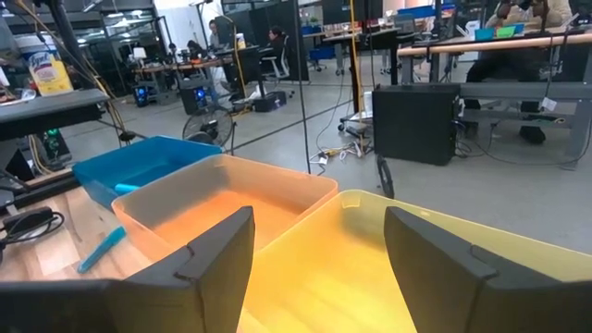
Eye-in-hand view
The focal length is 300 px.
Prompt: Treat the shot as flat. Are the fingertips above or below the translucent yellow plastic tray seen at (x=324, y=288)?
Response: Above.

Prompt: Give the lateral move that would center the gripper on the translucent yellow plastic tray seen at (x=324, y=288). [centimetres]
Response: Right by 2.1 centimetres.

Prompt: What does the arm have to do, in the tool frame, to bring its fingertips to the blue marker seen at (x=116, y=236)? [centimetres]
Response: Left by 26.9 centimetres, down by 19.0 centimetres, forward by 27.6 centimetres.

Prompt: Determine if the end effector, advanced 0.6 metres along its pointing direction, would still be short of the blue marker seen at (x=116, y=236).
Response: No.

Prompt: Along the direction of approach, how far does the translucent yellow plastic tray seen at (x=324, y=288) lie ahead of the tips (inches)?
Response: ~5.6 inches.

